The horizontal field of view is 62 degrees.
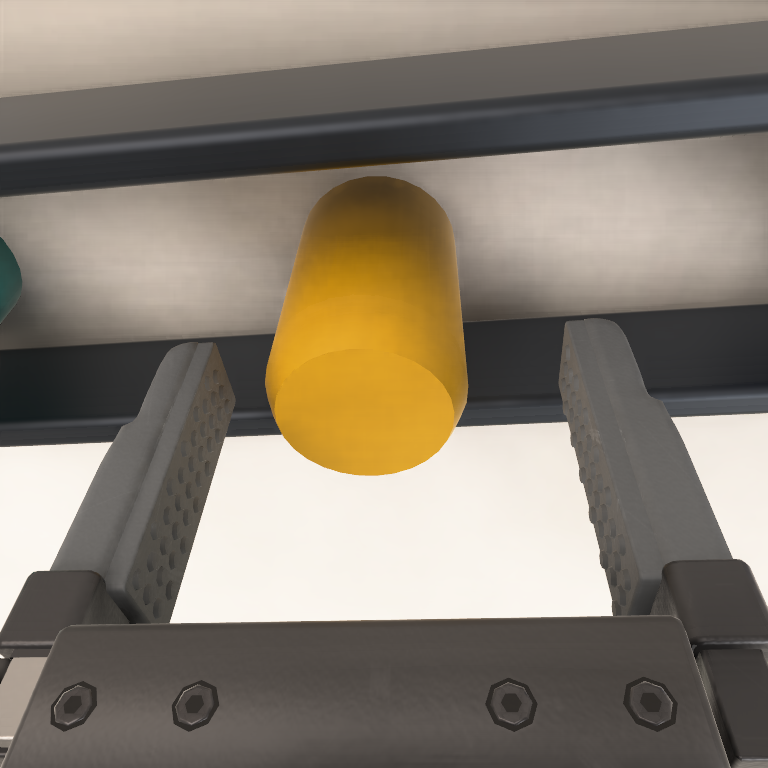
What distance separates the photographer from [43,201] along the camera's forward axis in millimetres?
160

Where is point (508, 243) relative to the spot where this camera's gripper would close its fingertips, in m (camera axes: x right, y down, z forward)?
(0.031, -0.032, 0.033)

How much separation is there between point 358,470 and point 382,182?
6.8cm

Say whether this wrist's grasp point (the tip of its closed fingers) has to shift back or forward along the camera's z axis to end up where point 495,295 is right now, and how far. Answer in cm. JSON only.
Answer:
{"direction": "forward", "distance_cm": 4.4}

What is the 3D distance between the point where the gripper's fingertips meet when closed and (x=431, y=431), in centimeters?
1.8

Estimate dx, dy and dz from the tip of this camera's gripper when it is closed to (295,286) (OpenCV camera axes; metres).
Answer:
(-0.019, -0.016, 0.000)

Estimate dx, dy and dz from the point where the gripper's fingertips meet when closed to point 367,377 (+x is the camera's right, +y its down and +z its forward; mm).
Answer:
(-4, 3, -17)

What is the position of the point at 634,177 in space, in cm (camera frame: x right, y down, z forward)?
(5.9, -4.9, 15.0)

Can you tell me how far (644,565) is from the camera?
0.269 ft

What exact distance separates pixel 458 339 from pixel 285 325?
0.110 ft

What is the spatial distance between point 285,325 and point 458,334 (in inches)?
1.33

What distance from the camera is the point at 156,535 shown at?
97 mm

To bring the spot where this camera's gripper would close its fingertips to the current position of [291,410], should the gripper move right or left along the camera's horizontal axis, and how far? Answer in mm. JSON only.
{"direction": "left", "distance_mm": 19}

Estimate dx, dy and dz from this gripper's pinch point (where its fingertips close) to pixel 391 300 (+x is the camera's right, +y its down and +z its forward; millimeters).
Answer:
(0, -11, -15)

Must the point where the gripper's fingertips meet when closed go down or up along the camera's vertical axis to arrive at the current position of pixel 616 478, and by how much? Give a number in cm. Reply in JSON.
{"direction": "down", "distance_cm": 1.8}

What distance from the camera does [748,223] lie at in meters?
0.16

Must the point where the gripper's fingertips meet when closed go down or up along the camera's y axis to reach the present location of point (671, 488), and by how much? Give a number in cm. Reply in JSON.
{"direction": "down", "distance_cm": 1.9}

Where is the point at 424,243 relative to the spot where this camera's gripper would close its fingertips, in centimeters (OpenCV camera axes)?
(0.7, -2.6, 0.5)

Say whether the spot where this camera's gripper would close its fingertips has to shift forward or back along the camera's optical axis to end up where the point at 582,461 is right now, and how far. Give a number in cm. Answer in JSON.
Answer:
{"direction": "back", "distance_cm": 2.1}

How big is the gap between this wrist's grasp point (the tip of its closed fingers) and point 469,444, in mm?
93
